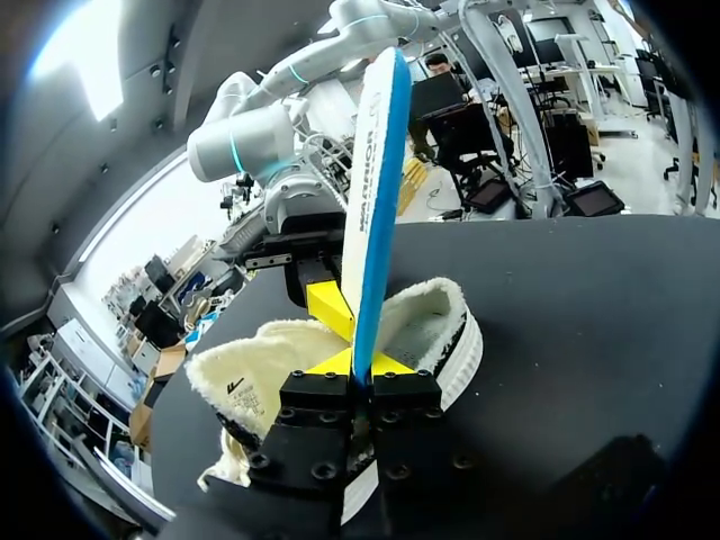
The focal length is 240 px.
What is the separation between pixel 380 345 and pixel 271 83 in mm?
672

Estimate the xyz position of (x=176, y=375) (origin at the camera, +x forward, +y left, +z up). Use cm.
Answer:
(42.1, 48.0, -28.8)

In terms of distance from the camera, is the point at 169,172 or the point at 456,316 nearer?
the point at 456,316

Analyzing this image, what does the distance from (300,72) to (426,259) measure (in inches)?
22.43

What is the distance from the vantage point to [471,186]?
1.867 metres

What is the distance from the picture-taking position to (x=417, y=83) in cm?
112.1

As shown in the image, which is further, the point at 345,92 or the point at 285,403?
the point at 345,92

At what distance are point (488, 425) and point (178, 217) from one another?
483.3cm

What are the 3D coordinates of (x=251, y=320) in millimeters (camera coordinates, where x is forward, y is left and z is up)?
(401, 207, -105)

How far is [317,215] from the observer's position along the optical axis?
0.709 ft

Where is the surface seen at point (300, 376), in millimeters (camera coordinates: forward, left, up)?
(83, 24, -44)

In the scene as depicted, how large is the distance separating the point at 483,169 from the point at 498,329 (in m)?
2.273

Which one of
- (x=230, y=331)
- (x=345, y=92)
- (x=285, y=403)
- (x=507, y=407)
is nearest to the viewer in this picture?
(x=285, y=403)

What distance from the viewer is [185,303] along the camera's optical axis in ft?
3.858

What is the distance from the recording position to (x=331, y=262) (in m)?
0.196

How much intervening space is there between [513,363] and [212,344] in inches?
21.04

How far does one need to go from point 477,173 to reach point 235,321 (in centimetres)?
214.2

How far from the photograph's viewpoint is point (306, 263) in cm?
18.9

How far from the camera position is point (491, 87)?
0.942 meters

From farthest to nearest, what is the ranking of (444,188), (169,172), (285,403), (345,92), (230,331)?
1. (345,92)
2. (169,172)
3. (444,188)
4. (230,331)
5. (285,403)

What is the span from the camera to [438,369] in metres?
0.124

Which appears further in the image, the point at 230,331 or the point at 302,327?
the point at 230,331

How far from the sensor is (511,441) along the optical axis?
90mm
